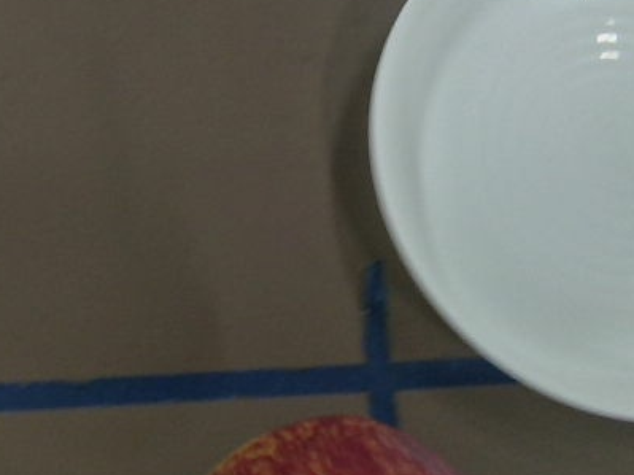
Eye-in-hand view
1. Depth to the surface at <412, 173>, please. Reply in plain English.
Close to 26.0 centimeters.
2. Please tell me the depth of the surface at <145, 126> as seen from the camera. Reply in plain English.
Roughly 25.9 centimeters.
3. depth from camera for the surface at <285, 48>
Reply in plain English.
The surface at <285, 48> sits about 26.5 centimeters away.
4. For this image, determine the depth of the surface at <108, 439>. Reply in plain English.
Close to 25.2 centimeters.
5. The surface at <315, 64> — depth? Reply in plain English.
It's roughly 26.6 centimeters from the lens.
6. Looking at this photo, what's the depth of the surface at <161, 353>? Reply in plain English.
It's roughly 25.5 centimeters from the lens.
